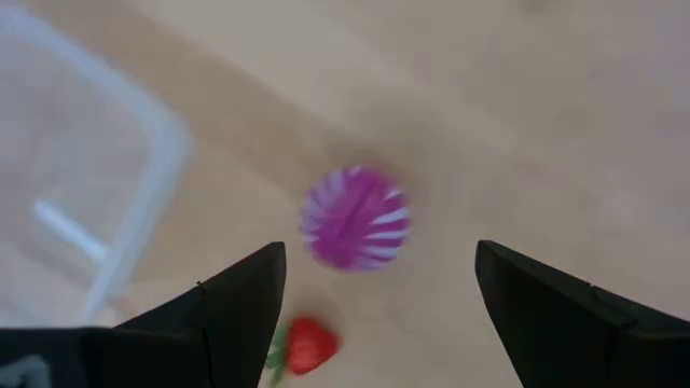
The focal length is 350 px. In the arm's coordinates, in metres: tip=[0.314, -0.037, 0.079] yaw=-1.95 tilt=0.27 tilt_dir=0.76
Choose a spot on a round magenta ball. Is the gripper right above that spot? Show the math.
Round magenta ball: at (356, 217)
Where the gripper would land: (398, 207)
Offset right in the picture ≈ -0.019 m
Offset up in the picture ≈ -0.004 m
Picture right, in the arm's axes = (cos(yaw), sin(yaw)) = (cos(-1.95), sin(-1.95)) = (-0.370, -0.929)
Picture up, in the arm's axes = (-sin(yaw), cos(yaw)) = (0.929, -0.370)
Move = offset right × picture right + offset up × picture up = -0.019 × (-0.370, -0.929) + (-0.004) × (0.929, -0.370) = (0.003, 0.019) m
New position = tip + move = (0.314, -0.037) + (0.003, 0.019) = (0.317, -0.018) m
Length of the move = √(0.003² + 0.019²) = 0.019 m
Lined up (within 0.02 m)? 0.019 < 0.02, so yes
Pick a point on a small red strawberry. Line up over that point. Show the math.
Small red strawberry: at (311, 344)
Where the gripper would land: (398, 207)
Offset right in the picture ≈ -0.046 m
Offset up in the picture ≈ -0.085 m
Picture right, in the arm's axes = (cos(yaw), sin(yaw)) = (cos(-1.95), sin(-1.95)) = (-0.370, -0.929)
Picture up, in the arm's axes = (-sin(yaw), cos(yaw)) = (0.929, -0.370)
Move = offset right × picture right + offset up × picture up = -0.046 × (-0.370, -0.929) + (-0.085) × (0.929, -0.370) = (-0.062, 0.074) m
New position = tip + move = (0.314, -0.037) + (-0.062, 0.074) = (0.252, 0.037) m
Length of the move = √((-0.062)² + 0.074²) = 0.097 m
Lined up before the move (within 0.02 m)? 0.097 ≥ 0.02, so no
